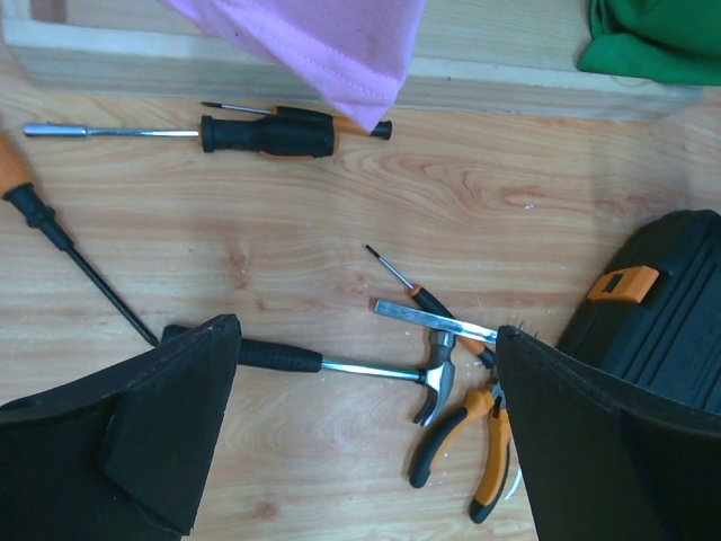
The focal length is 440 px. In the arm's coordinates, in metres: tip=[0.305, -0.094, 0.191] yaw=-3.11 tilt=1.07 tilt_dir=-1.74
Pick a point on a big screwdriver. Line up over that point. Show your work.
Big screwdriver: pixel (16, 177)
Where the gripper would land: (282, 336)
Offset right in the image ≈ -0.162 m
Offset up in the image ≈ 0.087 m
Image right, in the arm's axes = (cos(yaw), sin(yaw)) = (cos(-3.11), sin(-3.11)) = (-1.000, -0.032)
Image up, in the arm's axes = (-sin(yaw), cos(yaw)) = (0.032, -1.000)
Move = offset right × image right + offset up × image up = -0.162 × (-1.000, -0.032) + 0.087 × (0.032, -1.000) = (0.165, -0.082) m
New position = tip + move = (0.305, -0.094) + (0.165, -0.082) = (0.470, -0.176) m
Distance to move = √(0.165² + (-0.082)²) = 0.184 m
Lined up already (within 0.02 m)? 0.184 ≥ 0.02, so no
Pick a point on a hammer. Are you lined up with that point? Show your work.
Hammer: pixel (274, 355)
Where the gripper would land: (282, 336)
Offset right in the image ≈ -0.006 m
Offset up in the image ≈ -0.013 m
Image right, in the arm's axes = (cos(yaw), sin(yaw)) = (cos(-3.11), sin(-3.11)) = (-1.000, -0.032)
Image up, in the arm's axes = (-sin(yaw), cos(yaw)) = (0.032, -1.000)
Move = offset right × image right + offset up × image up = -0.006 × (-1.000, -0.032) + (-0.013) × (0.032, -1.000) = (0.006, 0.013) m
New position = tip + move = (0.305, -0.094) + (0.006, 0.013) = (0.311, -0.081) m
Distance to move = √(0.006² + 0.013²) = 0.014 m
Lined up (within 0.02 m)? 0.014 < 0.02, so yes
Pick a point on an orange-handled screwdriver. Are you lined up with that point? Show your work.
Orange-handled screwdriver: pixel (419, 293)
Where the gripper would land: (282, 336)
Offset right in the image ≈ 0.104 m
Offset up in the image ≈ 0.037 m
Image right, in the arm's axes = (cos(yaw), sin(yaw)) = (cos(-3.11), sin(-3.11)) = (-1.000, -0.032)
Image up, in the arm's axes = (-sin(yaw), cos(yaw)) = (0.032, -1.000)
Move = offset right × image right + offset up × image up = 0.104 × (-1.000, -0.032) + 0.037 × (0.032, -1.000) = (-0.103, -0.040) m
New position = tip + move = (0.305, -0.094) + (-0.103, -0.040) = (0.202, -0.134) m
Distance to move = √((-0.103)² + (-0.040)²) = 0.110 m
Lined up (within 0.02 m)? 0.110 ≥ 0.02, so no
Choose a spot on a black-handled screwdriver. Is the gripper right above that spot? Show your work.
Black-handled screwdriver: pixel (272, 135)
Where the gripper would land: (282, 336)
Offset right in the image ≈ -0.019 m
Offset up in the image ≈ 0.136 m
Image right, in the arm's axes = (cos(yaw), sin(yaw)) = (cos(-3.11), sin(-3.11)) = (-1.000, -0.032)
Image up, in the arm's axes = (-sin(yaw), cos(yaw)) = (0.032, -1.000)
Move = offset right × image right + offset up × image up = -0.019 × (-1.000, -0.032) + 0.136 × (0.032, -1.000) = (0.023, -0.135) m
New position = tip + move = (0.305, -0.094) + (0.023, -0.135) = (0.328, -0.229) m
Distance to move = √(0.023² + (-0.135)²) = 0.137 m
Lined up (within 0.02 m)? 0.137 ≥ 0.02, so no
